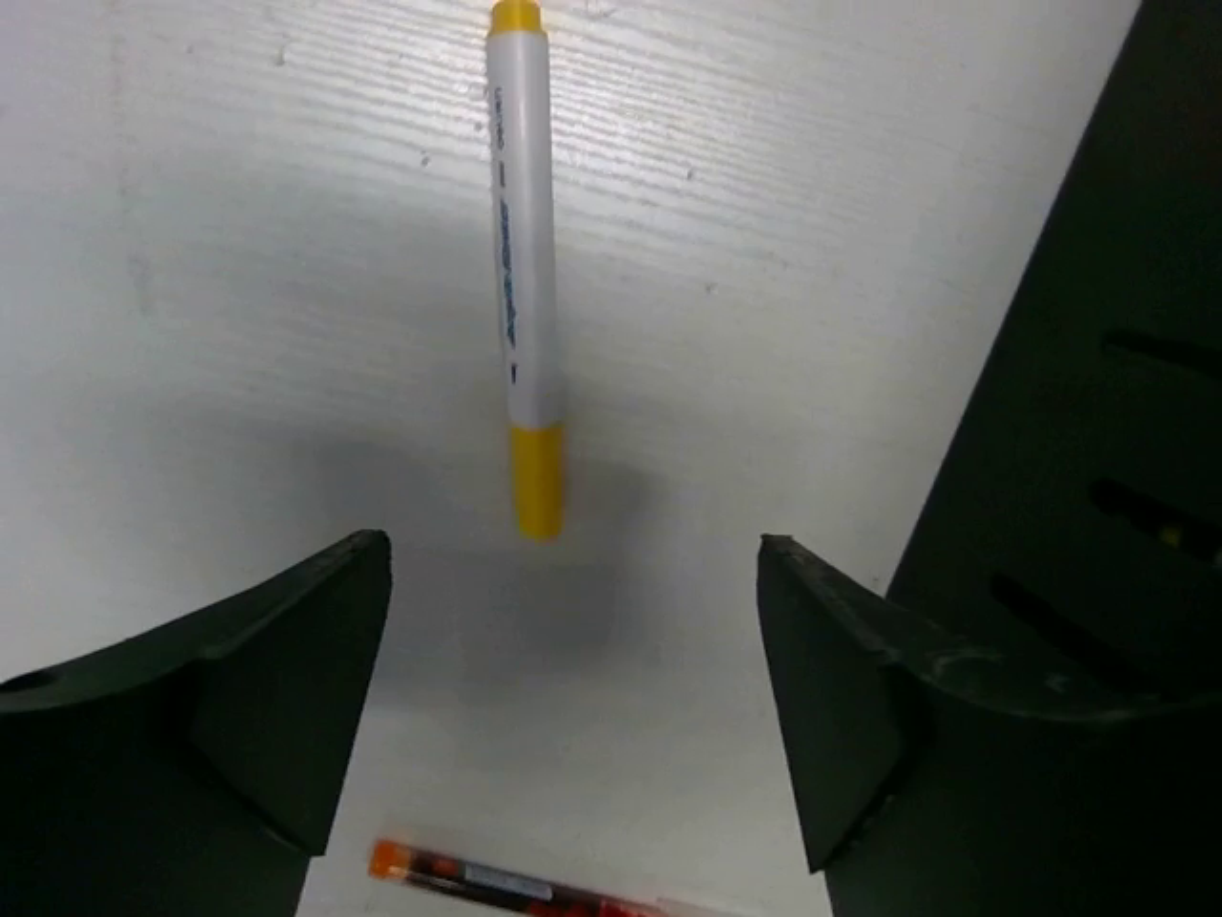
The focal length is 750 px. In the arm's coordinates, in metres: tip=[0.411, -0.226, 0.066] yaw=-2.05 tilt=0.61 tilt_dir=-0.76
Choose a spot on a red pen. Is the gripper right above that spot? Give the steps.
Red pen: at (499, 885)
Where the gripper would land: (544, 480)
Offset right in the image: about -0.017 m
Offset up in the image: about -0.136 m
Image right, in the arm's axes = (cos(yaw), sin(yaw)) = (cos(-2.05), sin(-2.05)) = (-0.461, -0.887)
Image up, in the arm's axes = (-sin(yaw), cos(yaw)) = (0.887, -0.461)
Move = offset right * image right + offset up * image up = -0.017 * (-0.461, -0.887) + (-0.136) * (0.887, -0.461) = (-0.113, 0.078) m
New position = tip + move = (0.411, -0.226) + (-0.113, 0.078) = (0.298, -0.148) m
Distance to move = sqrt((-0.113)^2 + 0.078^2) = 0.137 m
Lined up (within 0.02 m)? 0.137 >= 0.02, so no
